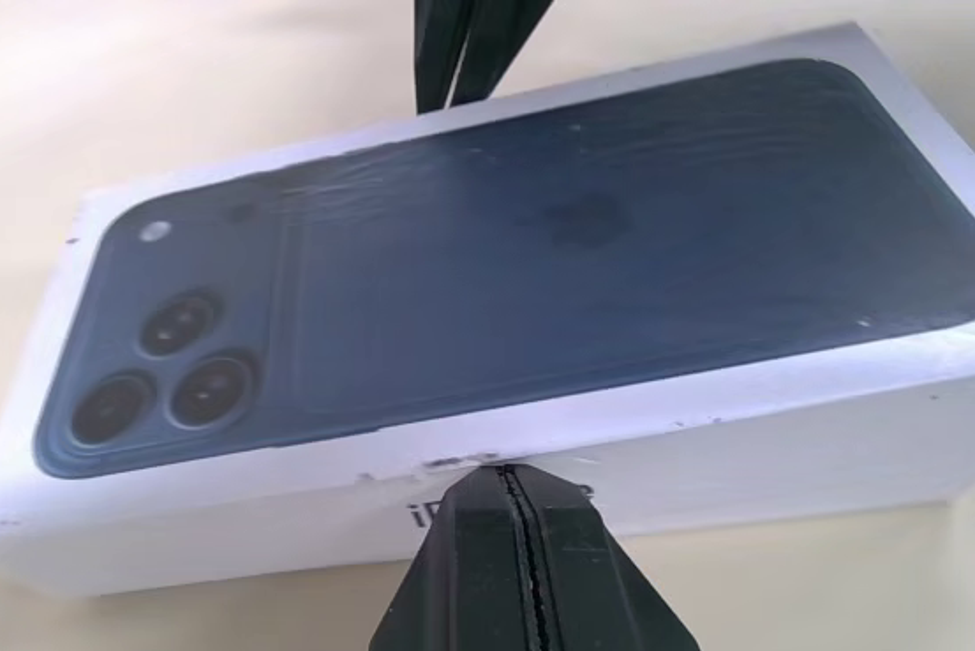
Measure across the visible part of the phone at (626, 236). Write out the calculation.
Real size ≈ 15.0 cm
Endpoints: (67, 338), (940, 180)
Size in pixels = sqrt((940 - 67)^2 + (338 - 180)^2) = 887 px
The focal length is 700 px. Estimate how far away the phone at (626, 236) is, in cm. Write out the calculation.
Depth = focal length * real size / size in pixels = 700 * 15.0 / 887 = 11.8 cm
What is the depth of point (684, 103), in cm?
12.8
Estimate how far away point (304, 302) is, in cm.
12.1
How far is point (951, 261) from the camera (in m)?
0.098
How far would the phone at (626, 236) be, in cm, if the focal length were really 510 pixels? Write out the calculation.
Depth = focal length * real size / size in pixels = 510 * 15.0 / 887 = 8.6 cm
